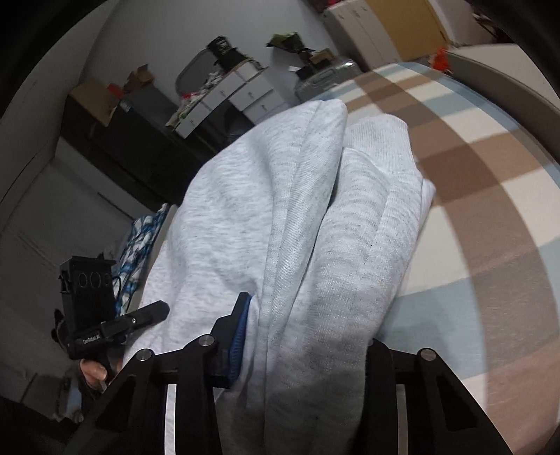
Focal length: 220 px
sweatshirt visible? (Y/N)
Y
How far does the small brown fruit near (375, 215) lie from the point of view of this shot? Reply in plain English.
I don't see the small brown fruit anywhere in the frame.
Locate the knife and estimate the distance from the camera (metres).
I don't see the knife anywhere in the frame.
